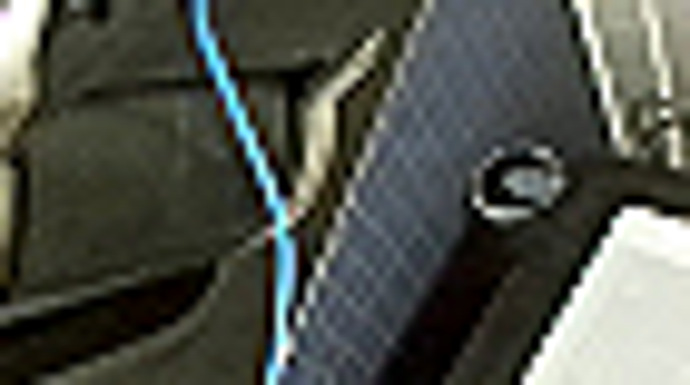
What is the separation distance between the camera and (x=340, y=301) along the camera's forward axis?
1.288 m

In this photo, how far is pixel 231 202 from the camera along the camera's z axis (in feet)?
1.058

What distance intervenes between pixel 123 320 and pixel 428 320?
1.173m

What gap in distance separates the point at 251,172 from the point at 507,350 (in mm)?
1025

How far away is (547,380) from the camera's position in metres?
1.252

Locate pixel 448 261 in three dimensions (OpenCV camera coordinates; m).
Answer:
(0.163, 0.116, 1.516)

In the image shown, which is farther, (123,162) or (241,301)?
(241,301)

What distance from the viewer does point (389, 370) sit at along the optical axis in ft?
4.806

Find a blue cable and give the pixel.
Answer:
(251, 153)

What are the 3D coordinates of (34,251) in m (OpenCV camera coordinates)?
(-0.093, 0.017, 0.254)

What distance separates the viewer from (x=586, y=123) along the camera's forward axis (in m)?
1.782

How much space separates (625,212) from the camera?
134.2cm

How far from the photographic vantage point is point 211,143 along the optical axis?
0.300 m

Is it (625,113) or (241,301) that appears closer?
(241,301)

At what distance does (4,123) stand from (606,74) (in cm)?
159.6

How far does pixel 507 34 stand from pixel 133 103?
4.041 ft

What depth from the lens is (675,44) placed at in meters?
1.552

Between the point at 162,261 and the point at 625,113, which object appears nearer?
the point at 162,261
